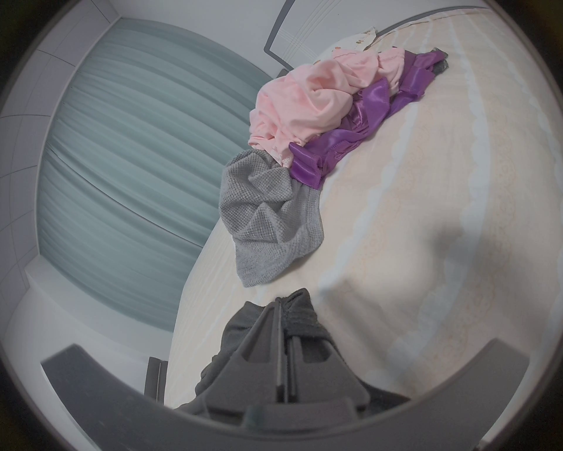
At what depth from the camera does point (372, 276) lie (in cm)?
9.2

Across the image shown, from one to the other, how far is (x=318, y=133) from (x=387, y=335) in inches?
7.89

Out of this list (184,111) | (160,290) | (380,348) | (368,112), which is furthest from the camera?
(160,290)

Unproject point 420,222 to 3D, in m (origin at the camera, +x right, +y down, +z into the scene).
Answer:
(0.092, -0.002, 0.078)

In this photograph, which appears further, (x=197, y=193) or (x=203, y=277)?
(x=197, y=193)

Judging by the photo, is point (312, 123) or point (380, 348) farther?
point (312, 123)

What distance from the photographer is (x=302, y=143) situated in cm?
16.8

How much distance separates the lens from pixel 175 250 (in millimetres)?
1310

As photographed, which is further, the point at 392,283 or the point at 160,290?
the point at 160,290

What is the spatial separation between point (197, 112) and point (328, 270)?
1.475m

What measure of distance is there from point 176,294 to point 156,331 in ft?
2.829

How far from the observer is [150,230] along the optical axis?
116.0cm

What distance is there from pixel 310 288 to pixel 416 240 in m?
0.092

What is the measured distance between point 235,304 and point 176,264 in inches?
60.80

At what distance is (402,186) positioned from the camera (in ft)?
0.327

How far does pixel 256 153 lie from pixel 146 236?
160.4cm

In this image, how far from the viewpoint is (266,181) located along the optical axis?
0.170 metres

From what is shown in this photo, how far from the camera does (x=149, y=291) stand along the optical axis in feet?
4.452

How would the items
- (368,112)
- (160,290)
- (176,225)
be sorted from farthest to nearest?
(160,290), (176,225), (368,112)

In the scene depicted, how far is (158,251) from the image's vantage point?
1252 millimetres

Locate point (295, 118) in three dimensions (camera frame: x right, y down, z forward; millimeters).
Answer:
(16, -121, 149)

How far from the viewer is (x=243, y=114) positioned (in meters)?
1.107

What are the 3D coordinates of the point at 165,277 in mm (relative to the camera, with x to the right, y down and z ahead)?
(-1269, 559, 1369)
